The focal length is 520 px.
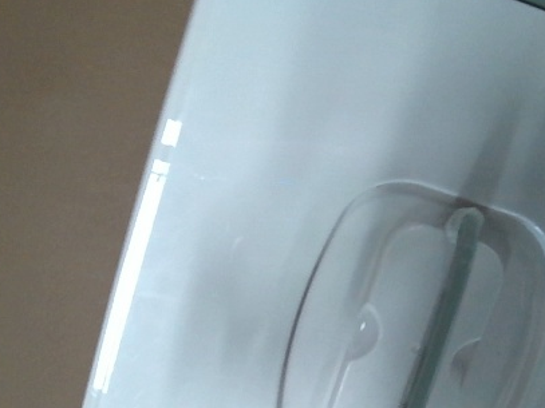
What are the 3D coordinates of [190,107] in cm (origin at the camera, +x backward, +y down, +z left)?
(-20.1, -3.6, 3.0)

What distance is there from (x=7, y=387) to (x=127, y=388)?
18.8 centimetres

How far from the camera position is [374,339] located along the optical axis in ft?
0.683

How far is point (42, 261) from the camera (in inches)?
13.47

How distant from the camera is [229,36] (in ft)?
0.650

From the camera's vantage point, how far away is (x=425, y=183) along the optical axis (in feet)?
0.661

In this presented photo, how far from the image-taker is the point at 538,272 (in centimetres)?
20.3

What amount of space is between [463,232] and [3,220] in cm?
28.2

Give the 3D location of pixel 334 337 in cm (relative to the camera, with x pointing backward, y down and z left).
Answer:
(-20.8, 5.5, -2.5)

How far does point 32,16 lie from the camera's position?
13.16 inches

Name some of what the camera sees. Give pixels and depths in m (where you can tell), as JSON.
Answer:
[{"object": "clear recessed handle", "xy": [423, 345]}, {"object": "lid", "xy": [283, 185], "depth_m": 0.202}]

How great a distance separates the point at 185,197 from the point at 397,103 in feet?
0.290

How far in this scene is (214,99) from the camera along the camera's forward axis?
20.0cm

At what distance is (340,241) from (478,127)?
0.070 metres

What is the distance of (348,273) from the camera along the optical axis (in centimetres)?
20.6
